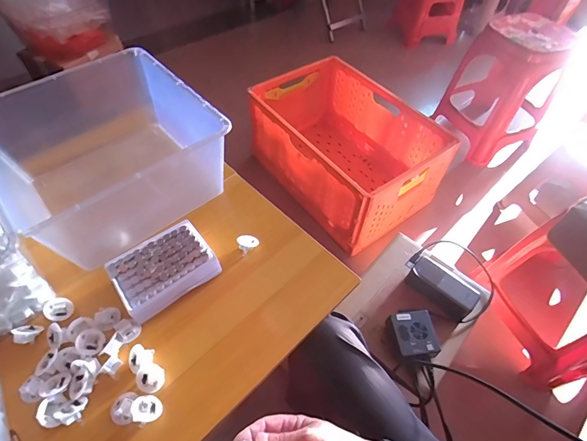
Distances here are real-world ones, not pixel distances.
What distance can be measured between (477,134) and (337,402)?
1.11 meters

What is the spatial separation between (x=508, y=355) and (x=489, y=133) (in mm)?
738

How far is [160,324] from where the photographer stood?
1.539 feet

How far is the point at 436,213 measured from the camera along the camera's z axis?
1185 mm

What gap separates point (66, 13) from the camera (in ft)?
3.46

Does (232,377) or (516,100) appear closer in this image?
(232,377)

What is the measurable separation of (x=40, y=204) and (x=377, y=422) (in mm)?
608

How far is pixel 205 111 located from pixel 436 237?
93.4 cm

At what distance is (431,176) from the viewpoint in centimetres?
99.3

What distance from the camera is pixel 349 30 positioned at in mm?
1682

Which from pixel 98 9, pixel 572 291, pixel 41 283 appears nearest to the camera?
pixel 41 283

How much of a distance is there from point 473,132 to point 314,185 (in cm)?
63.8

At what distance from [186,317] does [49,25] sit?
109.8cm

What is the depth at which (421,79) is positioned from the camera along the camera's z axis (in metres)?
1.62

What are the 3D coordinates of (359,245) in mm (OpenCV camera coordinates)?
(199, 75, 1028)

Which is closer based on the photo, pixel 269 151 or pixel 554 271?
pixel 554 271

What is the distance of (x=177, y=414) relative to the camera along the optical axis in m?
0.42

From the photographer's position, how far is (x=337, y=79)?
3.921ft

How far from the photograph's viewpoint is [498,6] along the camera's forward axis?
5.897 ft

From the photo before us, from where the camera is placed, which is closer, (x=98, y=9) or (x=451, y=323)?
(x=451, y=323)

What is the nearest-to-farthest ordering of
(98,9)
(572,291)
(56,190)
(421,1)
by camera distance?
(56,190), (572,291), (98,9), (421,1)

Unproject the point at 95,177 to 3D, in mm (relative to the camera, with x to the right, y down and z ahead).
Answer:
(-365, -78, 635)

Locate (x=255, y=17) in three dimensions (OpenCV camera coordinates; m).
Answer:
(-0.210, -1.127, 1.913)
